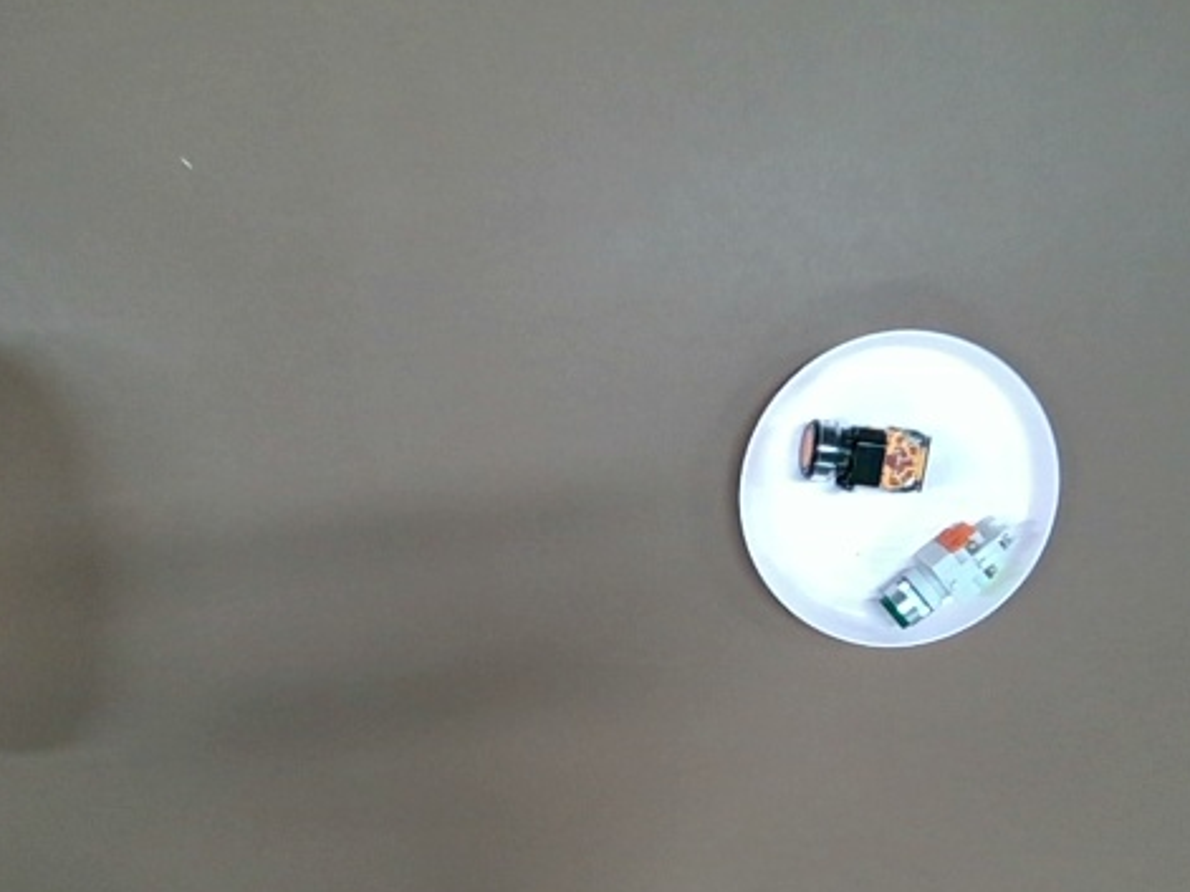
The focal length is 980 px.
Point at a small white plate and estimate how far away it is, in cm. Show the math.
Position in the image: (827, 549)
Edges: (741, 488), (1057, 488)
Apparent size = 1057 - 741 = 316 px
Physical size: about 18.5 cm
Depth = focal length * physical size / apparent size = 980 * 18.5 / 316 = 57.4 cm
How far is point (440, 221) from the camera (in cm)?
55.0
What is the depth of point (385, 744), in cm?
62.2
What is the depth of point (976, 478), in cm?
57.8
